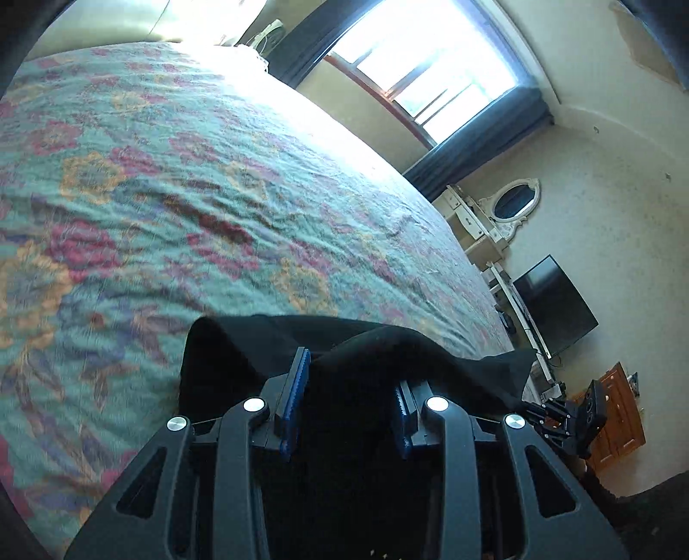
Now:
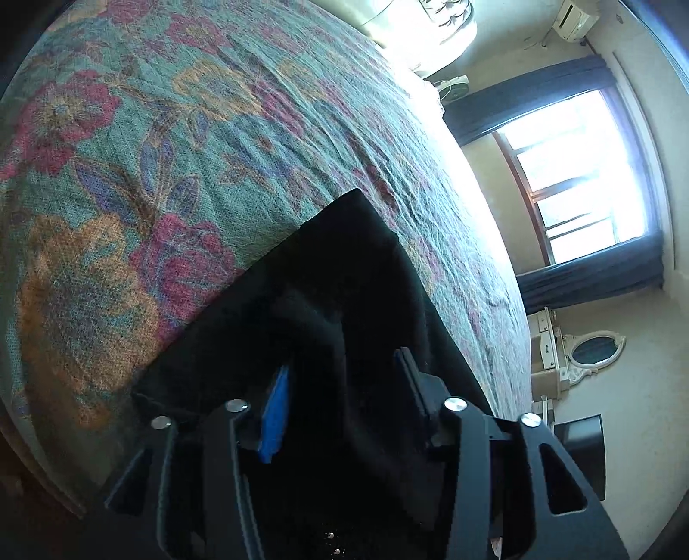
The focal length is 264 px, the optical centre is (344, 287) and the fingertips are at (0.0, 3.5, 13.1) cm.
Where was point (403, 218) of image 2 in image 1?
[262, 242]
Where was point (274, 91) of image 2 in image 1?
[70, 232]
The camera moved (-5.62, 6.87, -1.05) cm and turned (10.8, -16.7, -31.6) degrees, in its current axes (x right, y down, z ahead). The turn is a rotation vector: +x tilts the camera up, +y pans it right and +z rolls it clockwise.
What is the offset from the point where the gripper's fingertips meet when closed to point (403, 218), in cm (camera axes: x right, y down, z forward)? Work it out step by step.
Same point in image 1: (262, 242)
Lens distortion: small
Corrected for the turn = (262, 242) rotated by (-10.8, 16.7, 31.6) degrees = (359, 277)
Parallax in y = 277 - 218 = 59 px
Pixels from centre = 277 - 287 = -10 px
Depth = (focal length · move down - pixels from centre · move ahead) / parallax = (264 · 6.87 - (-10) · (-1.05)) / 59 = (1813.68 - 10.5) / 59 = 1803.18 / 59 = 30.6 cm
Right of the camera ≈ 7.1 cm
Down from the camera ≈ -8.3 cm
From the fingertips = (right, down, depth) - fingertips = (7.1, -8.3, 30.6) - (0.0, 3.5, 13.1) = (7.1, -11.8, 17.5) cm
Would closing now pinch that exact spot? no
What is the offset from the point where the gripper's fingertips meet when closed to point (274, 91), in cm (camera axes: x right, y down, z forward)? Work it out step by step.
Same point in image 1: (70, 232)
Lens distortion: too large to triangulate
Estimated depth ≈ 18.4 cm
Right of the camera ≈ -6.3 cm
Down from the camera ≈ -17.6 cm
From the fingertips = (right, down, depth) - fingertips = (-6.3, -17.6, 18.4) - (0.0, 3.5, 13.1) = (-6.3, -21.1, 5.3) cm
Would closing now pinch that exact spot? no
